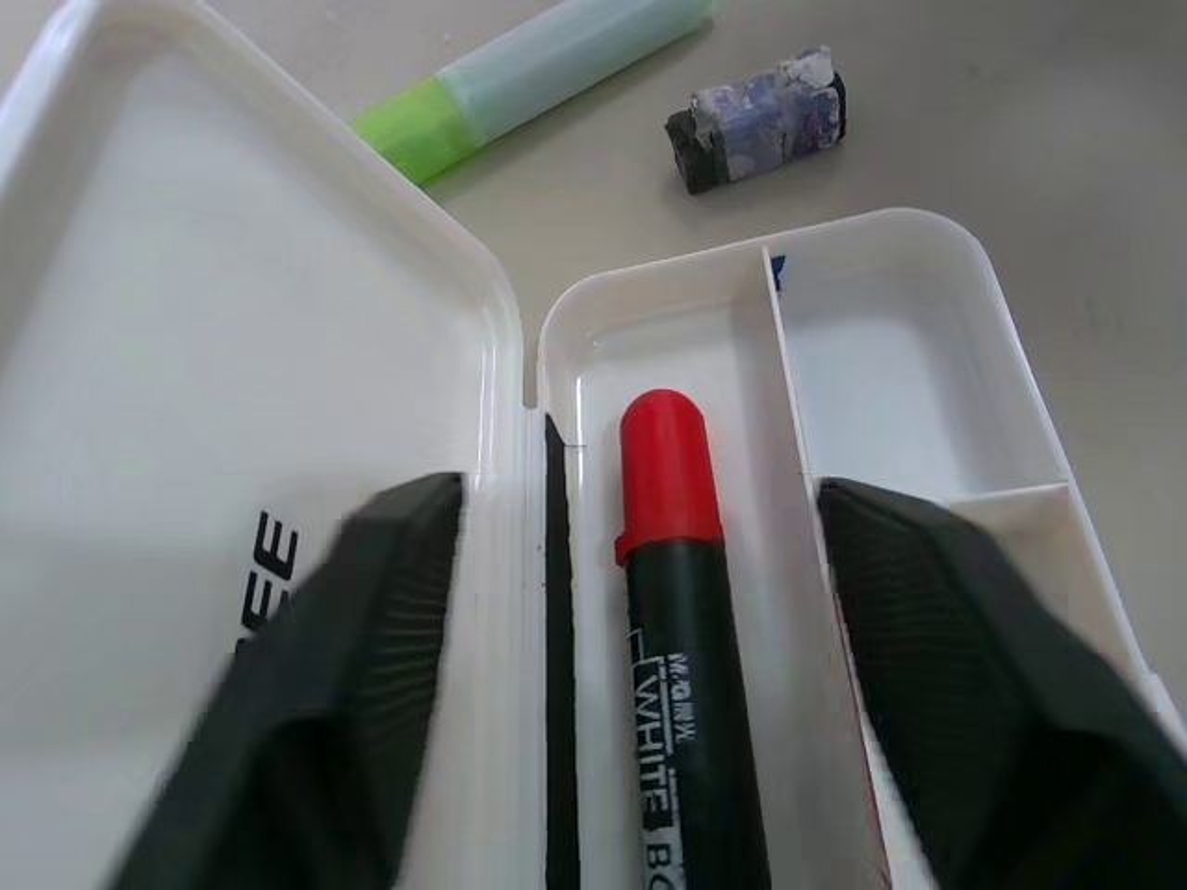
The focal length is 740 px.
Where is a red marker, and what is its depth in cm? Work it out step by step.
Position in the image: (668, 538)
Edges: (631, 646), (735, 637)
Apparent size = √((735 - 631)² + (646 - 637)²) = 104 px
Real size ≈ 1.8 cm
Depth = focal length · real size / apparent size = 740 · 1.8 / 104 = 12.8 cm
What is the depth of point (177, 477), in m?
0.088
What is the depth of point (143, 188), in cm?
9.5
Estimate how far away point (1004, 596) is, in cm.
6.7
